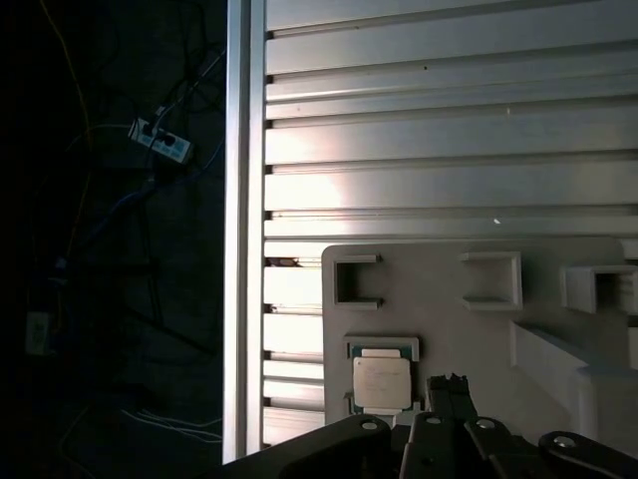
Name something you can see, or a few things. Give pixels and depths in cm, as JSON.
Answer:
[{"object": "tray", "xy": [449, 319], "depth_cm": 28.7}, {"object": "cpu", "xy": [381, 381], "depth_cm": 28.7}]

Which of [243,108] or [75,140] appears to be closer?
[243,108]

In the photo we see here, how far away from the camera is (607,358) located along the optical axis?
0.263 m

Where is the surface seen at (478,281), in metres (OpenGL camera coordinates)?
(0.115, -0.025, -0.283)

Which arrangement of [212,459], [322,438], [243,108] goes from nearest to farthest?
[322,438]
[243,108]
[212,459]

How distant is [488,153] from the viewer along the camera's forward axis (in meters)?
0.288

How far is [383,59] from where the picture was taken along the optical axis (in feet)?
1.023

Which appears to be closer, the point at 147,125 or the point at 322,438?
the point at 322,438

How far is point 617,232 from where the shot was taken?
0.268 m

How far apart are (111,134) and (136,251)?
46.1cm

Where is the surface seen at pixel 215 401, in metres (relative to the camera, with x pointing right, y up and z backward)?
(-0.343, -0.522, -1.332)

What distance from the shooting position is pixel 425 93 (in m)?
0.302

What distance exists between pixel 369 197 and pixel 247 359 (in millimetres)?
170

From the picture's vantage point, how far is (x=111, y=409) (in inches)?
56.51

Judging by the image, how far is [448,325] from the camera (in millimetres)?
287

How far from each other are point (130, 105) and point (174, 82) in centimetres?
20.4

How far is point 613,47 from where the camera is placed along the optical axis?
268mm

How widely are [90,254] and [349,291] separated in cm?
147.3
